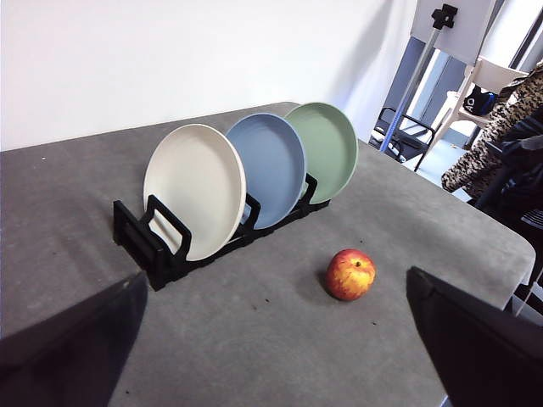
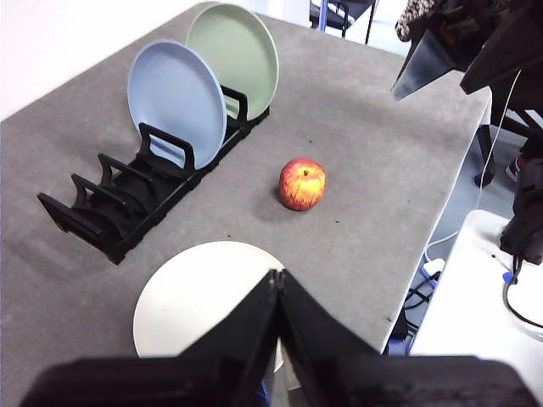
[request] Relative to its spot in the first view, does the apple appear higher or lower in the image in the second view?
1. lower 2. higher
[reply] 2.
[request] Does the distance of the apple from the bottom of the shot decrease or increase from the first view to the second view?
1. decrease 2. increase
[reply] 2.
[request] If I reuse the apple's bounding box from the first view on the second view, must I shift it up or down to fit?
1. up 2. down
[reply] 1.
